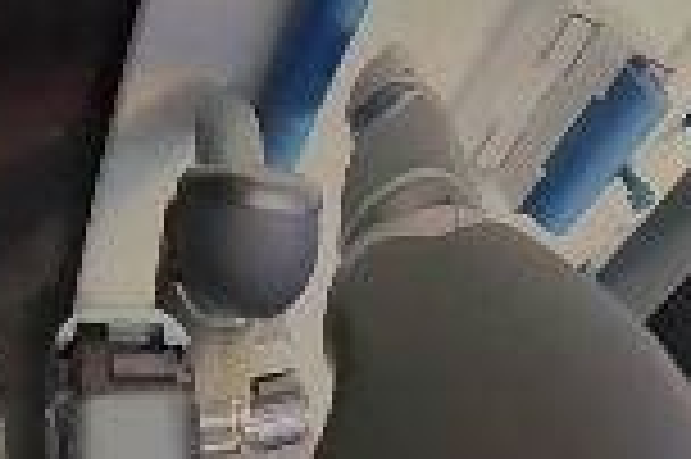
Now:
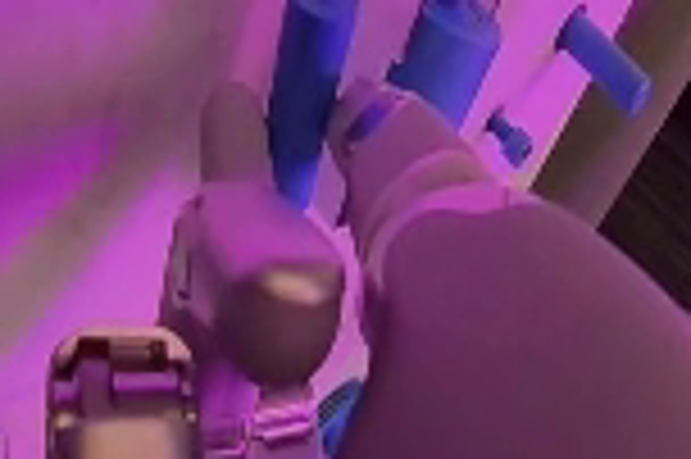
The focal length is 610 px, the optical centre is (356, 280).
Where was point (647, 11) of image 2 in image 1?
out of view
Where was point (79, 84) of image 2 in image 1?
[405, 36]
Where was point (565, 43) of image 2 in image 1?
out of view
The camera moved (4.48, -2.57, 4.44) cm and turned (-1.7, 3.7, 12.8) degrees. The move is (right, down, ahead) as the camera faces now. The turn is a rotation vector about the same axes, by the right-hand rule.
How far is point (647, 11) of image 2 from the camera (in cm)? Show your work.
Same point in image 1: out of view, so can't triangulate
Depth by eye ≈ 35.5 cm
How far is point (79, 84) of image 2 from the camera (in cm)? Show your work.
Same point in image 1: (405, 36)
Lens distortion: too large to triangulate
Depth by eye ≈ 11.0 cm
